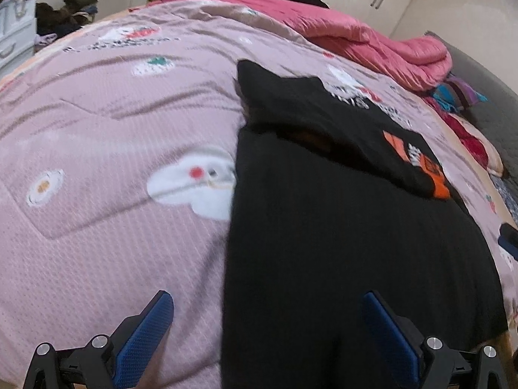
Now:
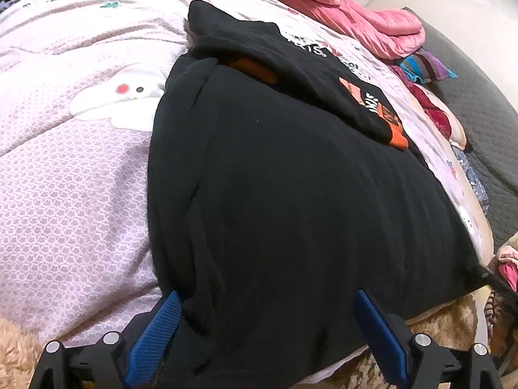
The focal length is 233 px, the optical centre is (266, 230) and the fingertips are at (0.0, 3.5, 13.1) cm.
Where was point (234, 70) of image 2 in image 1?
[292, 144]
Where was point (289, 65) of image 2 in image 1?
[341, 135]
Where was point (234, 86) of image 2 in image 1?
[298, 167]
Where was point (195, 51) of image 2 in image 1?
[254, 125]
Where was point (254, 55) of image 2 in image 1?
[310, 128]
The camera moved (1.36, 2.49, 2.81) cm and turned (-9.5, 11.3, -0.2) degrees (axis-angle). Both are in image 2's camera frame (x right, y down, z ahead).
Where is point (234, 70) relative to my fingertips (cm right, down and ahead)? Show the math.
Same point in image 1: (292, 144)
Lens distortion: too large to triangulate
Depth ≈ 16.3 cm
Right of the camera ≈ -2.7 cm
Down from the camera ≈ -13.5 cm
From the fingertips = (right, down, depth) - fingertips = (-2.7, -13.5, 16.3) - (0.0, 3.5, 13.1) = (-2.7, -17.0, 3.2) cm
Between the fingers? no
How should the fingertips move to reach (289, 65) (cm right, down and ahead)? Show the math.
Same point in image 1: (341, 135)
Lens distortion: too large to triangulate
Depth ≈ 18.8 cm
Right of the camera ≈ 2.3 cm
Down from the camera ≈ -16.3 cm
From the fingertips = (right, down, depth) - fingertips = (2.3, -16.3, 18.8) - (0.0, 3.5, 13.1) = (2.3, -19.8, 5.7) cm
Between the fingers? no
